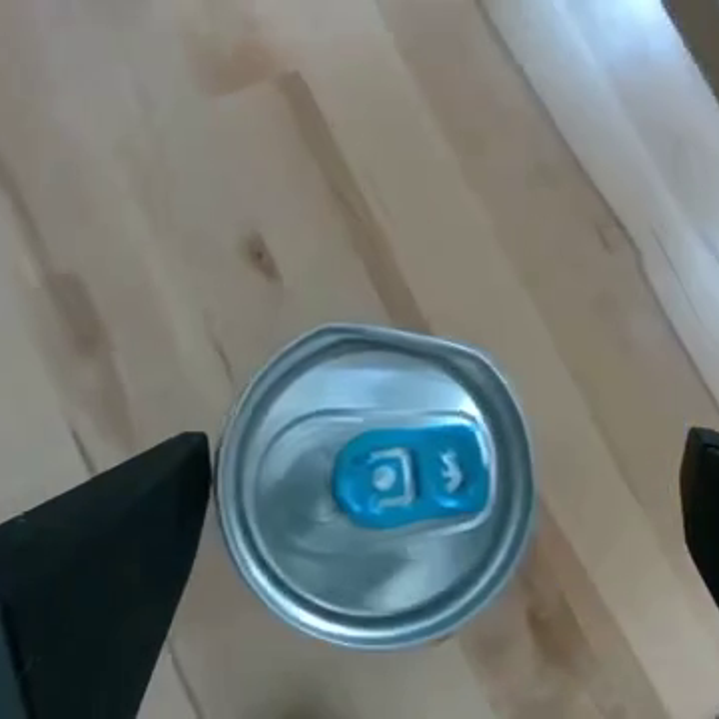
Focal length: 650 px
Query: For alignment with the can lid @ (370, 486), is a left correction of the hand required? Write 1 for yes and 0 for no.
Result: 1
